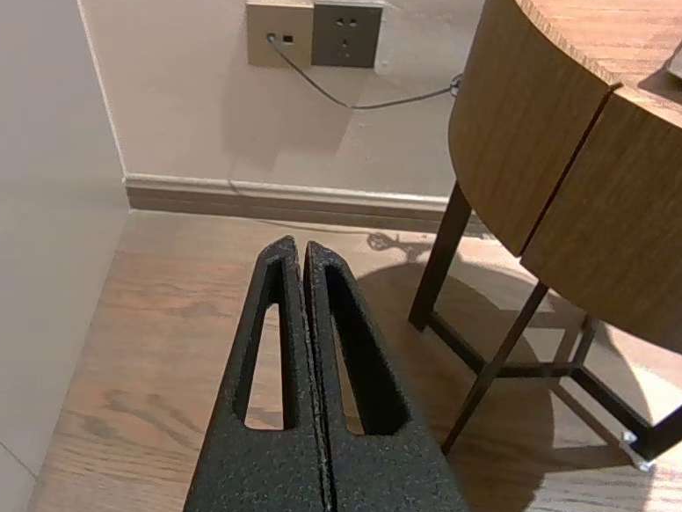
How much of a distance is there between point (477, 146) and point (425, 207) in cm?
79.5

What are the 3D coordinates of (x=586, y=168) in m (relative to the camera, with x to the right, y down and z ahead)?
(0.157, -0.057, 0.400)

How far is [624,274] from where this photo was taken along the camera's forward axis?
425 millimetres

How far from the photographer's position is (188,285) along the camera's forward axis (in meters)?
1.108

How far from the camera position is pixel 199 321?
105.2 cm

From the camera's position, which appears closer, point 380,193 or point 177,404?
point 177,404

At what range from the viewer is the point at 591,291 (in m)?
0.452

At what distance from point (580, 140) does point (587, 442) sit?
753 millimetres

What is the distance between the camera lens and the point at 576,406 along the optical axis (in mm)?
1039

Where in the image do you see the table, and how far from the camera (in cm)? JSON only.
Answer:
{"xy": [613, 182], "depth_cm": 39.1}

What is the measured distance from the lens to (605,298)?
1.466ft

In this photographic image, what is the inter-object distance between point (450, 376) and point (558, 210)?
675 millimetres

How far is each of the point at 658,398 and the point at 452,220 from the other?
1.915ft

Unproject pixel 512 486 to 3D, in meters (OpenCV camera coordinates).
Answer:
(0.263, 0.360, 0.928)

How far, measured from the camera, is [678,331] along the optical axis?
43.2cm

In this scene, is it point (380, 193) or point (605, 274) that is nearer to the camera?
point (605, 274)

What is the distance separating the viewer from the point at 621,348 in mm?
1175

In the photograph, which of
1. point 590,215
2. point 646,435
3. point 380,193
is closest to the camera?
point 590,215
